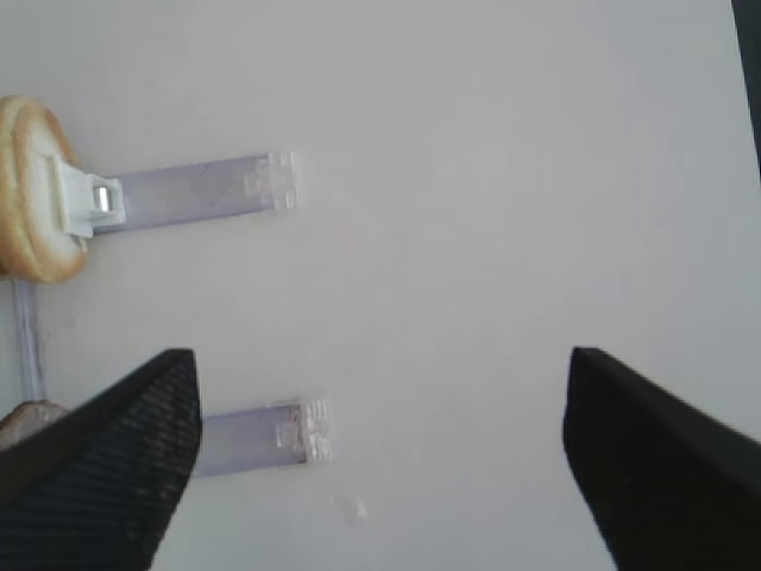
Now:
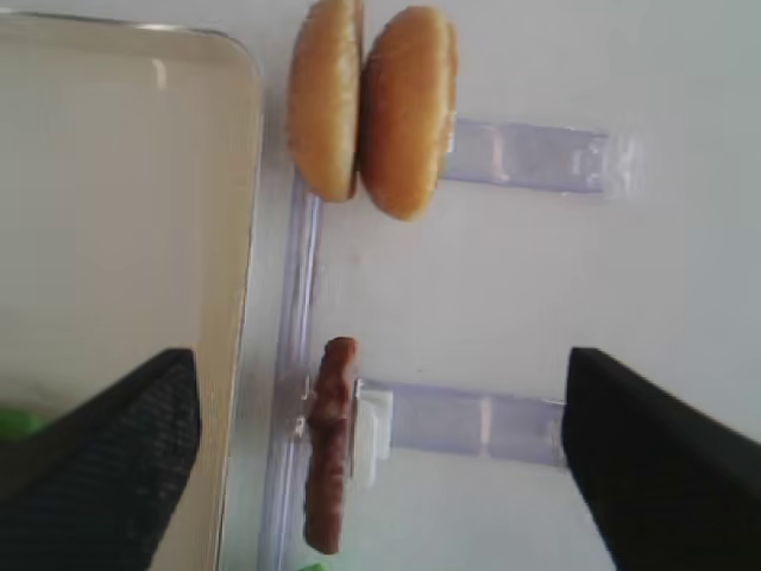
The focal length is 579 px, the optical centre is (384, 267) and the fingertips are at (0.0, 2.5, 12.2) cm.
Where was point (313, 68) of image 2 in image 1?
out of view
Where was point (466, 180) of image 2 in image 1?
[150, 226]
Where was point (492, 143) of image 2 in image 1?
[168, 187]
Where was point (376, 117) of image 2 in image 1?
out of view
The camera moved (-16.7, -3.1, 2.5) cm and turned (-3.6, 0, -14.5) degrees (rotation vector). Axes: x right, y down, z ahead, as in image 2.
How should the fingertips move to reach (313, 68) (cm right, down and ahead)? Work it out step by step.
Same point in image 1: out of view, so can't triangulate
Estimated depth ≈ 22.0 cm
Right of the camera = (x - centre x) × depth / focal length = (313 - 384) × 22.0 / 579 = -2.7 cm
Down from the camera = (y - centre y) × depth / focal length = (68 - 267) × 22.0 / 579 = -7.6 cm
Offset = (right, down, depth) - fingertips = (-2.7, -7.6, 22.0) - (0.0, 2.5, 12.2) = (-2.7, -10.1, 9.8) cm
If I closed now, would that point be between the fingertips? no
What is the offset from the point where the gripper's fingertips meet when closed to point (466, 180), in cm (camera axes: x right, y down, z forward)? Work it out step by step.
Same point in image 1: (150, 226)
Lens distortion: small
Without the rotation = (150, 226) rotated by (3.6, 0, 14.5) degrees = (170, 132)
Parallax in x = 170 - 466 = -296 px
Pixels from centre = 170 - 384 = -214 px
Depth = (focal length × move right - pixels from centre × move ahead) / parallax = (579 × (-16.7) - (-214) × 2.5) / (-296) = (-9669.3 - (-535)) / (-296) = -9134.3 / (-296) = 30.9 cm
Right of the camera = (x - centre x) × depth / focal length = (466 - 384) × 30.9 / 579 = 4.4 cm
Down from the camera = (y - centre y) × depth / focal length = (180 - 267) × 30.9 / 579 = -4.6 cm
Offset = (right, down, depth) - fingertips = (4.4, -4.6, 30.9) - (0.0, 2.5, 12.2) = (4.4, -7.1, 18.7) cm
If I closed now, would that point be between the fingertips? no
